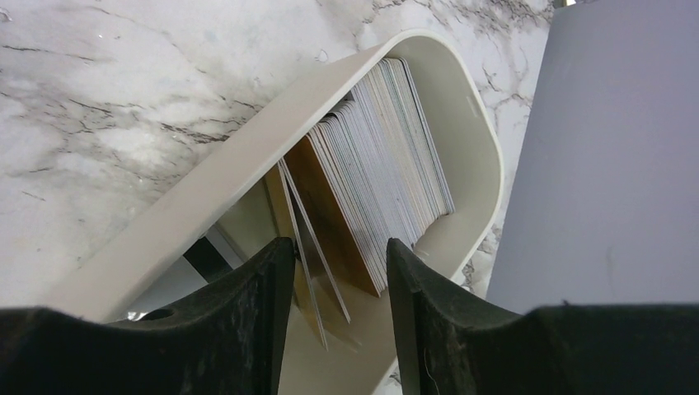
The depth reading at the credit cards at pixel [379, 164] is 164 millimetres.
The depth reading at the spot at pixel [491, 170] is 178 millimetres.
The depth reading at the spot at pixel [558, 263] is 316 millimetres.
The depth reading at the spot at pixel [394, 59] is 156 millimetres.
